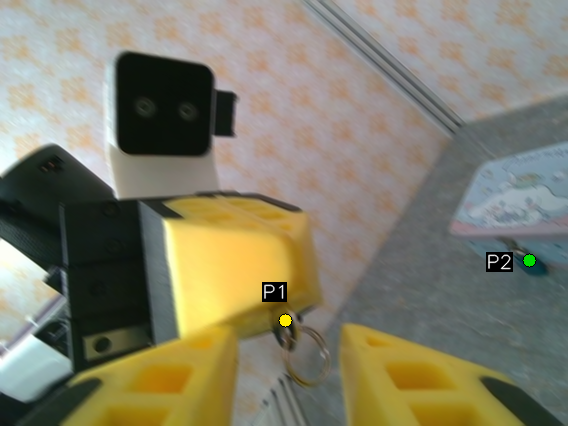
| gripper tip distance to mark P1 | 0.6 centimetres. |
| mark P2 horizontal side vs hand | Right. |
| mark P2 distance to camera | 40.8 centimetres. |
